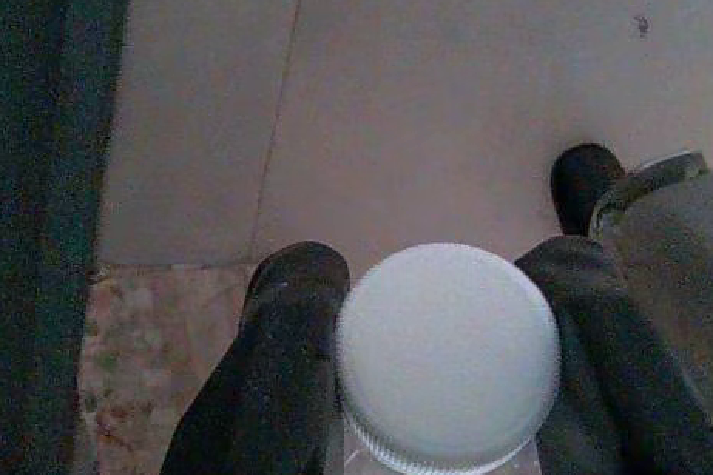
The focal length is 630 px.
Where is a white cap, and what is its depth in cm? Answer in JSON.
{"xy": [448, 340], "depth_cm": 7.7}
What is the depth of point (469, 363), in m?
0.07
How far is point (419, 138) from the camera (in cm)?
66.6
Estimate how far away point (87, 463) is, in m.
0.84
